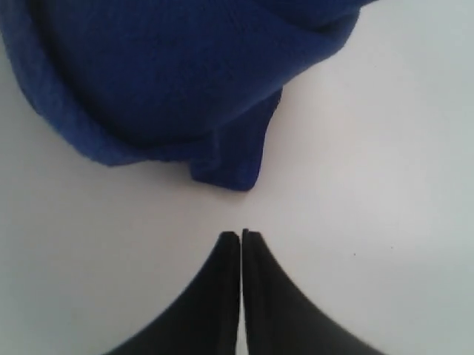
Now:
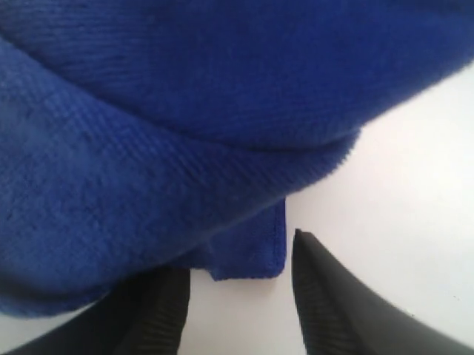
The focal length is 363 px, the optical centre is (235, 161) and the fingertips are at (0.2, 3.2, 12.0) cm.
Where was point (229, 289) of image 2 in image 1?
[204, 193]
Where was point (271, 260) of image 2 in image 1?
[244, 176]
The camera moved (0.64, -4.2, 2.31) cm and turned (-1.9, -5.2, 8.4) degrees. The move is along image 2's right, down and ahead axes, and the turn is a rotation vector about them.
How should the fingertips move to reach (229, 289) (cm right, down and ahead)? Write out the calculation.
In image 1: (204, 193)
Lens distortion: small
Corrected for the turn = (204, 193) rotated by (1.9, 5.2, -8.4) degrees = (241, 183)
Parallax in y = 183 - 289 = -106 px
Pixels from centre = 183 - 161 = 22 px
Depth = (focal length · move down - pixels from centre · move ahead) / parallax = (363 · (-4.2) - 22 · 2.31) / (-106) = (-1524.6 - 50.82) / (-106) = -1575.42 / (-106) = 14.9 cm
Right of the camera = (x - centre x) · depth / focal length = (229 - 235) · 14.9 / 363 = -0.2 cm
Down from the camera = (y - centre y) · depth / focal length = (289 - 161) · 14.9 / 363 = 5.3 cm
From the fingertips = (right, down, depth) - fingertips = (-0.2, 5.3, 14.9) - (0.2, 3.2, 12.0) = (-0.4, 2.1, 2.9) cm
If I closed now, would that point be between the fingertips? no
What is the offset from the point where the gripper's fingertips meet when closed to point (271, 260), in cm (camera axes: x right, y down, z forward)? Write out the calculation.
In image 1: (244, 176)
Lens distortion: small
Corrected for the turn = (244, 176) rotated by (1.9, 5.2, -8.4) degrees = (278, 160)
Parallax in y = 160 - 260 = -100 px
Pixels from centre = 160 - 161 = -1 px
Depth = (focal length · move down - pixels from centre · move ahead) / parallax = (363 · (-4.2) - (-1) · 2.31) / (-100) = (-1524.6 - (-2.31)) / (-100) = -1522.29 / (-100) = 15.2 cm
Right of the camera = (x - centre x) · depth / focal length = (271 - 235) · 15.2 / 363 = 1.5 cm
Down from the camera = (y - centre y) · depth / focal length = (260 - 161) · 15.2 / 363 = 4.1 cm
From the fingertips = (right, down, depth) - fingertips = (1.5, 4.1, 15.2) - (0.2, 3.2, 12.0) = (1.3, 0.9, 3.2) cm
If I closed now, would that point be between the fingertips? no
